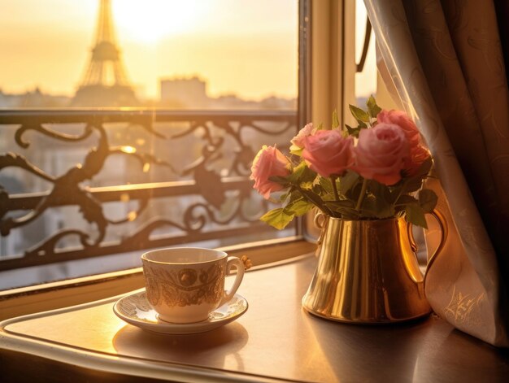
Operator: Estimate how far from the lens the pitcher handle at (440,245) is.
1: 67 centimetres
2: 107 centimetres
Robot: 2
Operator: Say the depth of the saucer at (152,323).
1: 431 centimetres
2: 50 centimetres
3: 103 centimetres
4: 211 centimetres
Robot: 3
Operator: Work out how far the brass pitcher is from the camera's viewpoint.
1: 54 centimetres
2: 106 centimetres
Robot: 2
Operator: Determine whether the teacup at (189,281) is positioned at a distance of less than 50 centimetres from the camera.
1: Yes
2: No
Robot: 2
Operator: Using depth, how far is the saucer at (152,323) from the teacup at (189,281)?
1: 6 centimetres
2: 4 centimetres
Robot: 1
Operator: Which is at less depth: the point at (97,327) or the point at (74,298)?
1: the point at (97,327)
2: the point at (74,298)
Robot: 1
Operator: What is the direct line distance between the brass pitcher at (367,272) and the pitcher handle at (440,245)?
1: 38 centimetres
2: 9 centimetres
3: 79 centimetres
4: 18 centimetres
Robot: 2
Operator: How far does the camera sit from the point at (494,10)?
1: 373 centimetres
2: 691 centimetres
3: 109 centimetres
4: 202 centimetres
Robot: 3
